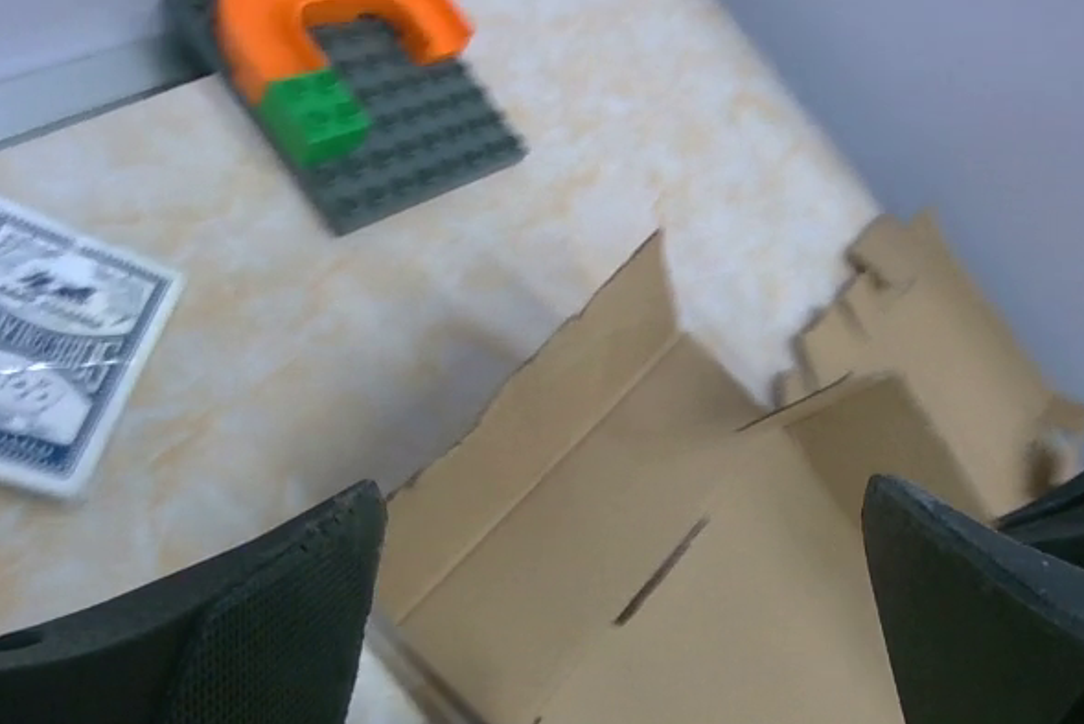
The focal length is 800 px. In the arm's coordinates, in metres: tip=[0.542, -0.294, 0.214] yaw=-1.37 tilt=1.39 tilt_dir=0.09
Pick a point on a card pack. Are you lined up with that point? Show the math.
Card pack: at (10, 345)
Going straight down, the gripper lands at: (350, 653)
Error right in the picture ≈ -0.129 m
Error up in the picture ≈ 0.078 m
Picture right, in the arm's axes = (cos(yaw), sin(yaw)) = (cos(-1.37), sin(-1.37)) = (0.199, -0.980)
Picture up, in the arm's axes = (-sin(yaw), cos(yaw)) = (0.980, 0.199)
Move = error right × picture right + error up × picture up = -0.129 × (0.199, -0.980) + 0.078 × (0.980, 0.199) = (0.051, 0.142) m
Goal = tip + move = (0.542, -0.294) + (0.051, 0.142) = (0.593, -0.152) m
Length of the move = √(0.051² + 0.142²) = 0.151 m
Lined up (within 0.02 m)? 0.151 ≥ 0.02, so no
